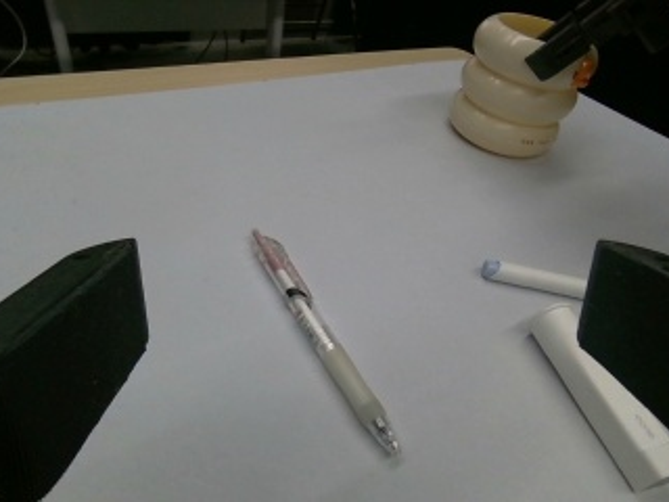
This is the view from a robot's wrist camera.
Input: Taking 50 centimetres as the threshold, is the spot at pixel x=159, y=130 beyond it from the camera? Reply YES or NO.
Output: NO
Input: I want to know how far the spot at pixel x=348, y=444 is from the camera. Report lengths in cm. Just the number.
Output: 19.5
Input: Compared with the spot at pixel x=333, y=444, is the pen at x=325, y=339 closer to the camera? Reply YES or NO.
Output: NO
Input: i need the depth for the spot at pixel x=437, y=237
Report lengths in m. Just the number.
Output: 0.313
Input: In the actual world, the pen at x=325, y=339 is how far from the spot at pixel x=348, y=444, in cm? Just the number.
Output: 5.0
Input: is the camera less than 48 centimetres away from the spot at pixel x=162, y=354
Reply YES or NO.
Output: YES
